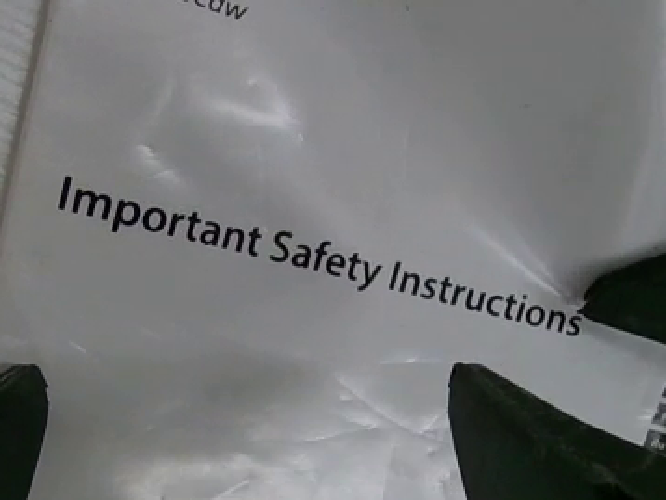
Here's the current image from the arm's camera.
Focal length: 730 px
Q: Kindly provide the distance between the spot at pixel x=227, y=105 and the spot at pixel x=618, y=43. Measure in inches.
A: 4.3 inches
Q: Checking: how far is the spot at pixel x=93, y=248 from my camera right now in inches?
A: 6.0 inches
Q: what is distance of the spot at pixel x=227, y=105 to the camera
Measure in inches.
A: 6.5 inches
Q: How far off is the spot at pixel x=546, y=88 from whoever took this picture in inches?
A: 7.8 inches
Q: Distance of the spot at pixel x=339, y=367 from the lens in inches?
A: 7.3 inches
